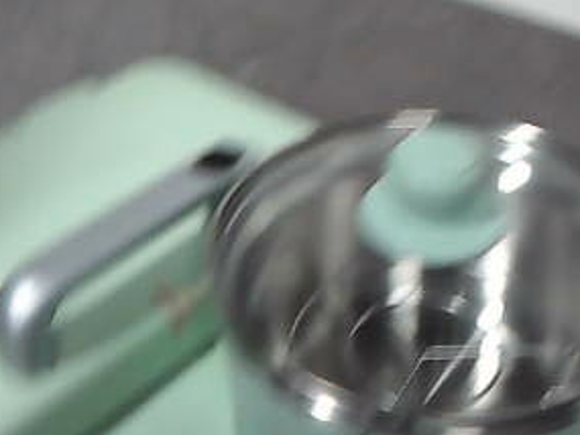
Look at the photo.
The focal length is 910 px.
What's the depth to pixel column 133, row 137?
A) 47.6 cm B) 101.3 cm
A
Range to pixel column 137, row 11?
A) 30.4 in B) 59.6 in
A
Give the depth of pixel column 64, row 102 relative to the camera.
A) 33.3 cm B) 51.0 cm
B
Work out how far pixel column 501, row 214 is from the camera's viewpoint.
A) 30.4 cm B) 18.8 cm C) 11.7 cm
A
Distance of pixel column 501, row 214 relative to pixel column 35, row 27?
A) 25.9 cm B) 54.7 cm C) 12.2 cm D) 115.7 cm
B
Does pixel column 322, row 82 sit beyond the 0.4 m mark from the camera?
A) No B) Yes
B
